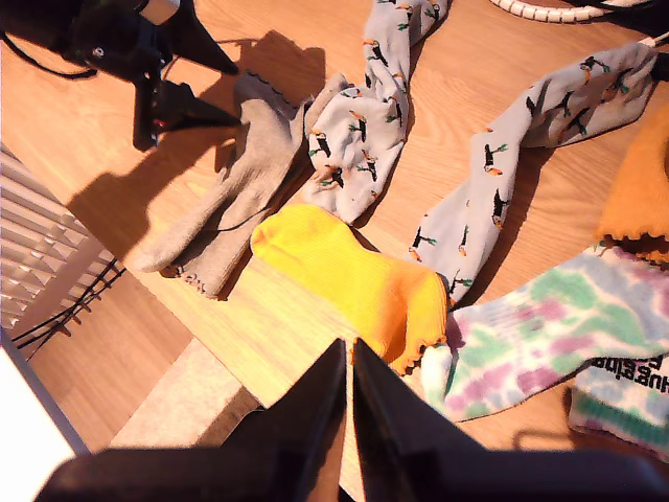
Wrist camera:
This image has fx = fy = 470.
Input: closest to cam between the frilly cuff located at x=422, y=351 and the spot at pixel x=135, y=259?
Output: That would be the frilly cuff located at x=422, y=351.
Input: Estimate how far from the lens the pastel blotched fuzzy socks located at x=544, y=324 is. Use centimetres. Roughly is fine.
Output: Close to 34cm.
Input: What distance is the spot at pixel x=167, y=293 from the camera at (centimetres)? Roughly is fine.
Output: Looks like 45cm.
